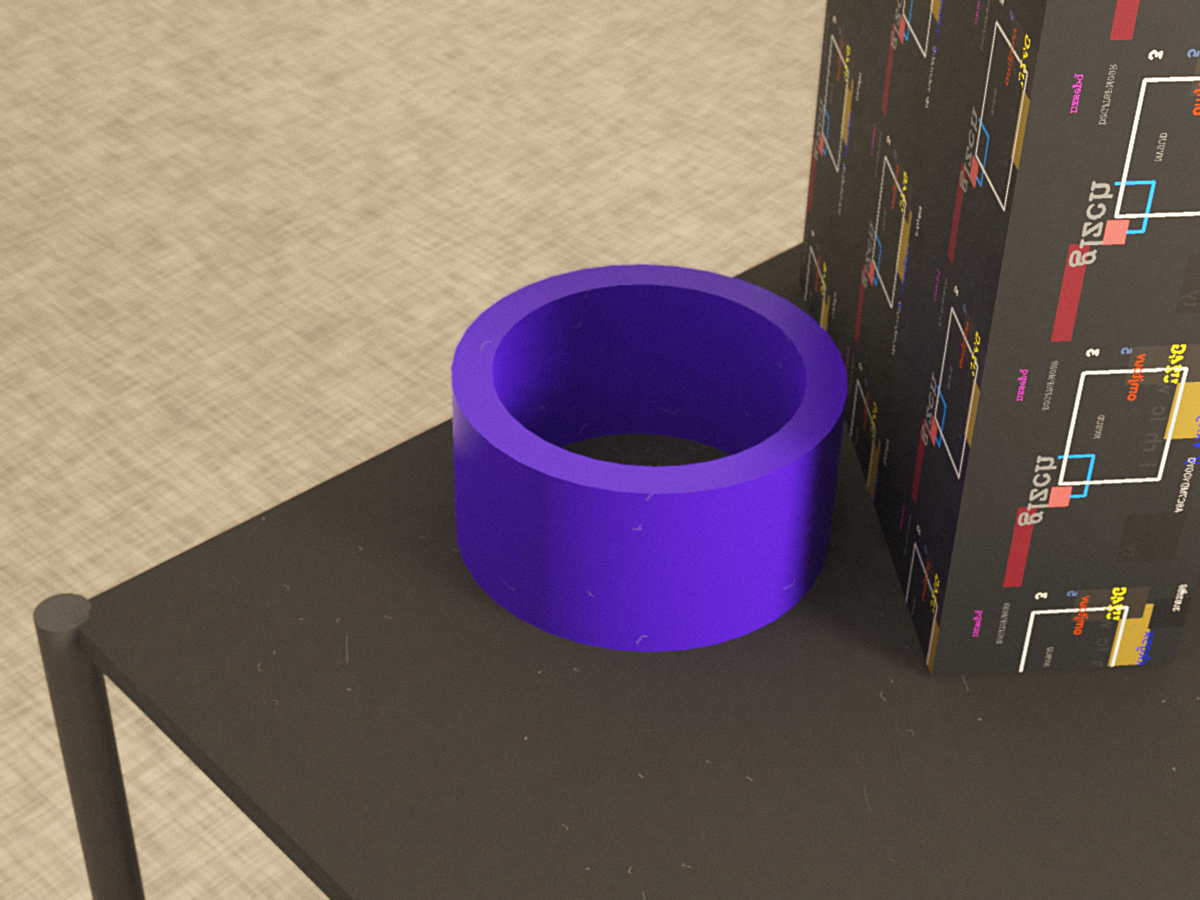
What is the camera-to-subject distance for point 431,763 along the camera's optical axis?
433 millimetres

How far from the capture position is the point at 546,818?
1.382 feet

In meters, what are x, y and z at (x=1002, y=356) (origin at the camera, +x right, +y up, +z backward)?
(0.083, 0.019, -0.402)

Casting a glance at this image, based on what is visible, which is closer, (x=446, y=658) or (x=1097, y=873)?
(x=1097, y=873)

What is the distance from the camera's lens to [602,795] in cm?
42.7

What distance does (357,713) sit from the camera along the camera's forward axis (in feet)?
1.460

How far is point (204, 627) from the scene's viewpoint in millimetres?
467

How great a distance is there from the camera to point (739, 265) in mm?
1188

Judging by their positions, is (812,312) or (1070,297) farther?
(812,312)

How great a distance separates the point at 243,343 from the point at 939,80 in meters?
0.738

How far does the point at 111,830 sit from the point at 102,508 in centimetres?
50.4

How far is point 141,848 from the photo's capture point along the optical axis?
0.816m

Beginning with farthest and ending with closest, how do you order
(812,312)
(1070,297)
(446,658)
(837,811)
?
(812,312), (446,658), (837,811), (1070,297)

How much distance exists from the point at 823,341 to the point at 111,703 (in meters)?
0.506

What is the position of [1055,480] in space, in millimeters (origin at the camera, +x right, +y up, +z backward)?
(99, -7, -424)

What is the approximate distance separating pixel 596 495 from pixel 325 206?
0.831 metres

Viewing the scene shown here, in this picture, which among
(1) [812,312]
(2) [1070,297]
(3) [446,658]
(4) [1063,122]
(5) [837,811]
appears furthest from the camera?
(1) [812,312]

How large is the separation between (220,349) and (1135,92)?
0.803 metres

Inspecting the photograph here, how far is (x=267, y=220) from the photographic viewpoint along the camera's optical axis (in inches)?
47.96

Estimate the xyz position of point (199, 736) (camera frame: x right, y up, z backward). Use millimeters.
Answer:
(-90, -64, -438)

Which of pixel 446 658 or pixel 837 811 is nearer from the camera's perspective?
pixel 837 811

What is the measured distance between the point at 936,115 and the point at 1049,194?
5.8cm

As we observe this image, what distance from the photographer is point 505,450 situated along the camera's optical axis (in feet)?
1.461
